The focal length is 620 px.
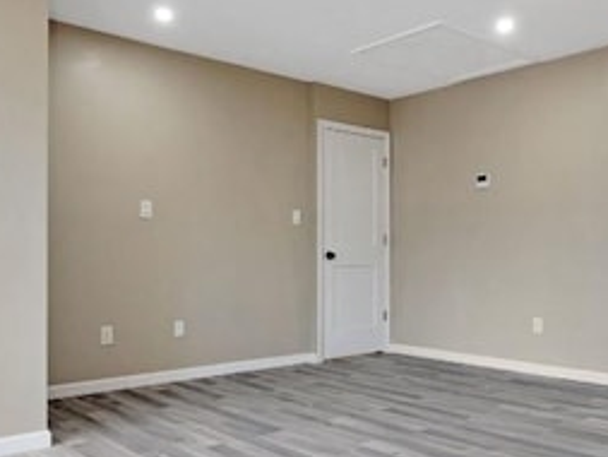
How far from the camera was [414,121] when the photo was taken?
6165 millimetres

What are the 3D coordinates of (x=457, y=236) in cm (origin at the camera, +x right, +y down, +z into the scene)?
(145, 9, 569)

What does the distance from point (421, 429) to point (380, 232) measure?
311 cm

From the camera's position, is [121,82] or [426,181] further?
[426,181]

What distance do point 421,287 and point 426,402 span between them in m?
2.07

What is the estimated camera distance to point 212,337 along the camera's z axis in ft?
16.9

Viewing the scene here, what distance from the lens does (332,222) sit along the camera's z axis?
5.95m

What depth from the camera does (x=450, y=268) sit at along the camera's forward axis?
5729mm

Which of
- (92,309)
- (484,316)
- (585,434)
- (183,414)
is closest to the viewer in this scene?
(585,434)

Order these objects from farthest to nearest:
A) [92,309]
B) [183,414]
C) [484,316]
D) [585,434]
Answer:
[484,316], [92,309], [183,414], [585,434]

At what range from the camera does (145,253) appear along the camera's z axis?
485 centimetres

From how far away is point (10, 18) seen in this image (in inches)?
130

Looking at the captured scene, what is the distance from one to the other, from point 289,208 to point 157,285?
143 centimetres

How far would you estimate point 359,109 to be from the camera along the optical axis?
620 cm

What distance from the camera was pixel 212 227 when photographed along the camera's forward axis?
522 centimetres

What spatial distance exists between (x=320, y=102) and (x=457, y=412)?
127 inches

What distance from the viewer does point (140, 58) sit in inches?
193

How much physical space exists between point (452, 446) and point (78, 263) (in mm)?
2865

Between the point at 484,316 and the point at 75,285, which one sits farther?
the point at 484,316

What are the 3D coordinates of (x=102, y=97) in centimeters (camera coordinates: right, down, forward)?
(-143, -93, 468)

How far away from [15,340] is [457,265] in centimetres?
377

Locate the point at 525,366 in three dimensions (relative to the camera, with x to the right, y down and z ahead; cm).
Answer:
(187, 116, 505)

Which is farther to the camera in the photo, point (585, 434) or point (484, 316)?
point (484, 316)
